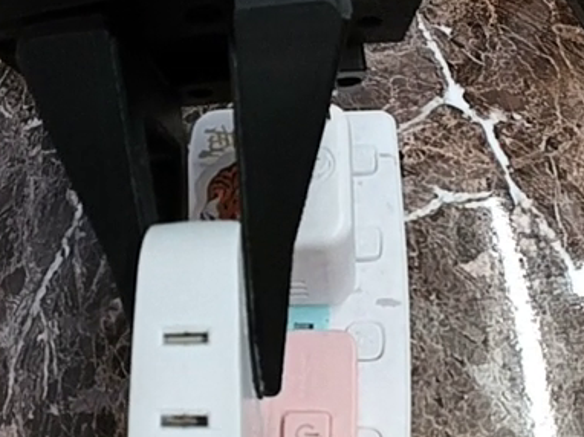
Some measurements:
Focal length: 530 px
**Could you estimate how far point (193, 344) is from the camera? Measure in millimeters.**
75 mm.

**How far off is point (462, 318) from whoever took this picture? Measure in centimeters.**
23.0 cm.

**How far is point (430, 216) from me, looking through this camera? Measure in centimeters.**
25.6 cm.

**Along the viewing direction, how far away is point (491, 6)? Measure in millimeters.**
323 mm.

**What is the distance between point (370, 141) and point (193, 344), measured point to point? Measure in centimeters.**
18.4 cm.

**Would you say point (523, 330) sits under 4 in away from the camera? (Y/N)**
N.

